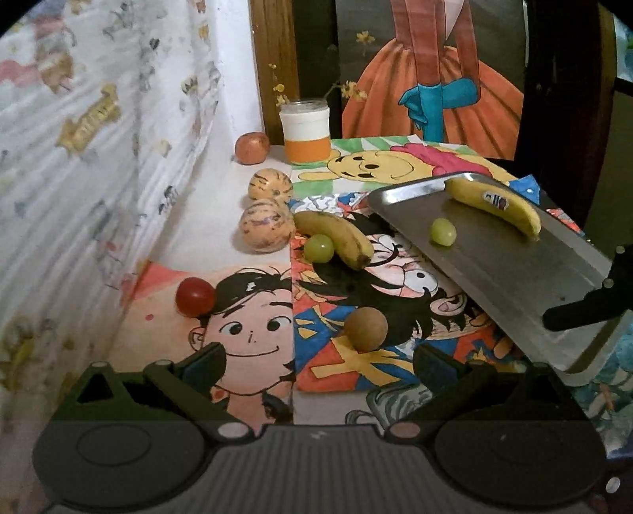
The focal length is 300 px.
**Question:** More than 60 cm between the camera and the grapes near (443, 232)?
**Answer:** no

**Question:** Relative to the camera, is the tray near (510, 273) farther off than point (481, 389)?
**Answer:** yes

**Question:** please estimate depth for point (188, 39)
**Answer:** approximately 22.7 cm

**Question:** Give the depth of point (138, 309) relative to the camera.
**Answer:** approximately 20.8 cm

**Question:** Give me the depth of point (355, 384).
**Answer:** approximately 15.9 cm

